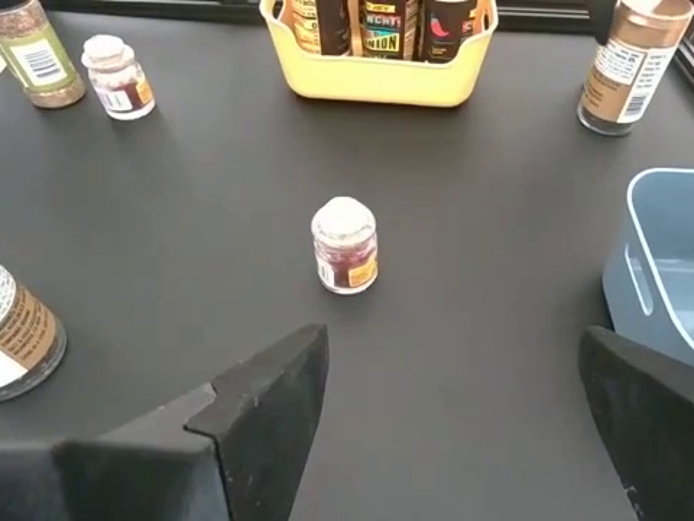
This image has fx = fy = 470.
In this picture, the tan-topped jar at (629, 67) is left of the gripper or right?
right
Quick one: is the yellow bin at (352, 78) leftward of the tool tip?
yep
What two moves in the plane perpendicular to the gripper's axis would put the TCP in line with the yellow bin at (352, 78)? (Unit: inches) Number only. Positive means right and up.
-2.7, 2.5
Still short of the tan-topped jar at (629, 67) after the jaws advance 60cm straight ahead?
nope
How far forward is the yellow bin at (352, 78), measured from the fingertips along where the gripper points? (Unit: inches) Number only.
14.0
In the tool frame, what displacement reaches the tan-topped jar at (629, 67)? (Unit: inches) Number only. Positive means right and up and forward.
6.8, 2.8, 13.1
